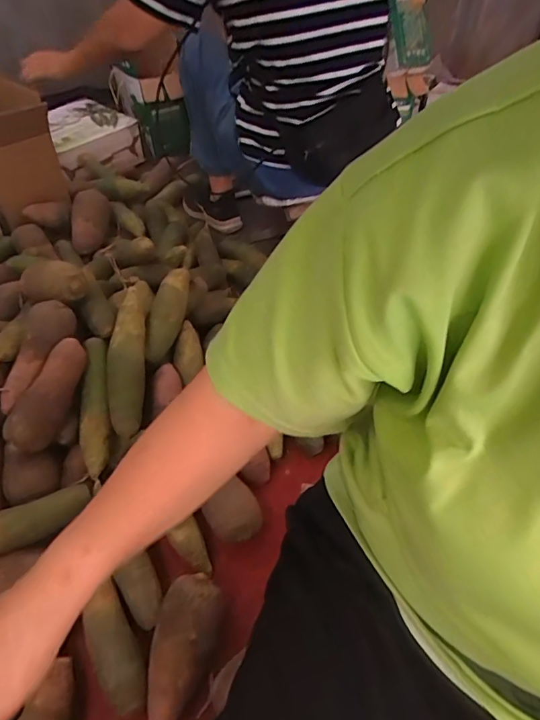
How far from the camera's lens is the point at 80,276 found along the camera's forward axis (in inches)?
31.29

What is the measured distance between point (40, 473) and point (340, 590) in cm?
52.8

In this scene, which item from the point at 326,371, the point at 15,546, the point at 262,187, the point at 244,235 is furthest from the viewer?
the point at 244,235

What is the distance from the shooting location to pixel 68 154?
143.6 cm

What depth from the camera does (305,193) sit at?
108.4 centimetres

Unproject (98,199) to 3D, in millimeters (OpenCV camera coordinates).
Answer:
(-451, -423, 1230)

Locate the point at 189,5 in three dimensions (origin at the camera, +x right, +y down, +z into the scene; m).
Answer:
(-0.152, -0.665, 0.877)

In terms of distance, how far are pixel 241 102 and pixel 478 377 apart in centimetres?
99.7

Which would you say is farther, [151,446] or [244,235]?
[244,235]

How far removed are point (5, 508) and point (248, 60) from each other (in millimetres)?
919

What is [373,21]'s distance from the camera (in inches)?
35.85

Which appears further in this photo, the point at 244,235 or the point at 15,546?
the point at 244,235

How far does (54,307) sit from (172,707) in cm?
57.8

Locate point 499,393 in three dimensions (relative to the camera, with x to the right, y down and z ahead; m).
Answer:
(0.102, 0.015, 0.208)

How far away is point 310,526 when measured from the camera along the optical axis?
0.418m

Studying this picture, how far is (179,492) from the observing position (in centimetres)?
34.5

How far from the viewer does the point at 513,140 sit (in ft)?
0.562

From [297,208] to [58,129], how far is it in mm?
934

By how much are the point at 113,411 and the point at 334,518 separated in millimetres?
428

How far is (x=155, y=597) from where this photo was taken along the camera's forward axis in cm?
65.1

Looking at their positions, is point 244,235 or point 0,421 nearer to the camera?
point 0,421

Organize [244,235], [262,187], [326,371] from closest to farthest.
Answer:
[326,371]
[262,187]
[244,235]

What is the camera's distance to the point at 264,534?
738mm
